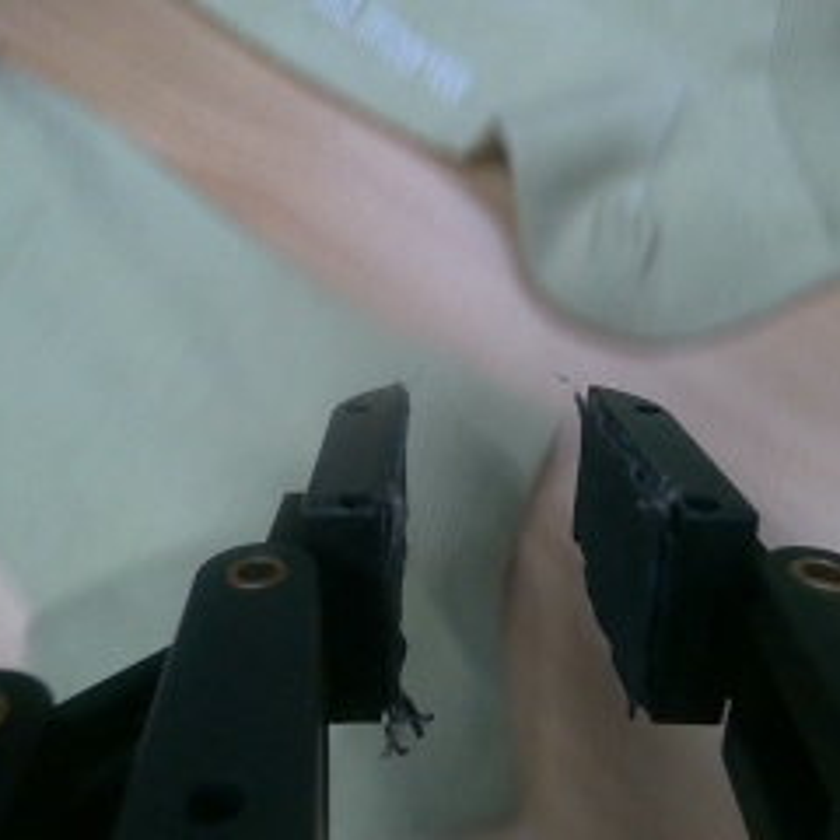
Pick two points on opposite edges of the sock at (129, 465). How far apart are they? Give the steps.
True size: about 7.9 cm
Opposite edges: (31, 615), (267, 256)
Size in pixels = sqrt((267 - 31)^2 + (615 - 256)^2) = 430 px
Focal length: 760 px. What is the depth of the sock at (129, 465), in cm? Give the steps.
Depth = focal length * true size / size in pixels = 760 * 7.9 / 430 = 14.0 cm
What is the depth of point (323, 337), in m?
0.144
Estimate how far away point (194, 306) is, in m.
0.149
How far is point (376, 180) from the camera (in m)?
0.155
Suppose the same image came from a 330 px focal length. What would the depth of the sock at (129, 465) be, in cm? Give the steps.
Depth = focal length * true size / size in pixels = 330 * 7.9 / 430 = 6.1 cm
